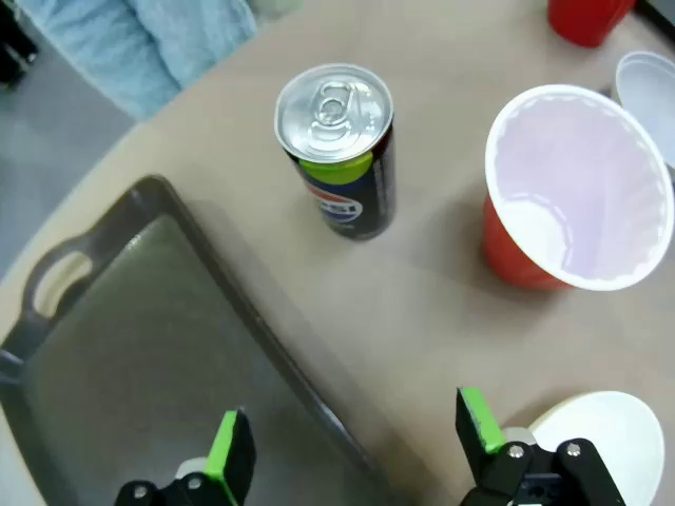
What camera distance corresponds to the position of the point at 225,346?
9.78 inches

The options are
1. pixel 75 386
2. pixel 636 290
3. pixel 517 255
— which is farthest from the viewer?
pixel 75 386

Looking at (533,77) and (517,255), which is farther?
(533,77)

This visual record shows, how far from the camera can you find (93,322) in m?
0.269

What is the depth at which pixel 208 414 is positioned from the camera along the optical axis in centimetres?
23.9

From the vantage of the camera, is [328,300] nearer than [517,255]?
No

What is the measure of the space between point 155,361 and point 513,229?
0.249 m

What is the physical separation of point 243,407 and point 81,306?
170 mm

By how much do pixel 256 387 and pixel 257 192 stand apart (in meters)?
0.138

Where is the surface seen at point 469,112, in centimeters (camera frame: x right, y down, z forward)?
(9.9, -11.0, 26.1)

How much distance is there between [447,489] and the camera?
0.208 m

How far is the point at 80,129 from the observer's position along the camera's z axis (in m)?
1.227

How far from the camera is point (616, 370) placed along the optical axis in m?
0.204

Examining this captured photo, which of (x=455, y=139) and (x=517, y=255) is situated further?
(x=455, y=139)

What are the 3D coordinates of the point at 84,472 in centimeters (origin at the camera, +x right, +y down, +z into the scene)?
(-21.7, 18.4, 24.1)

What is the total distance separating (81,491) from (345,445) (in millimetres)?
247

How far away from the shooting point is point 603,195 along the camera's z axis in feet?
0.556

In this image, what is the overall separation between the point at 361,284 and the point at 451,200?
8.3cm

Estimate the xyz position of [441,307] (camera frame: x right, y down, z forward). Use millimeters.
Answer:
(66, 31, 235)

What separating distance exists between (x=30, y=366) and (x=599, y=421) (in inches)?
17.75

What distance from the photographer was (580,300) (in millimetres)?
219

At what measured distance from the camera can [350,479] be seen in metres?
0.216

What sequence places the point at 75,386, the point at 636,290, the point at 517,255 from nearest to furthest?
the point at 517,255 < the point at 636,290 < the point at 75,386
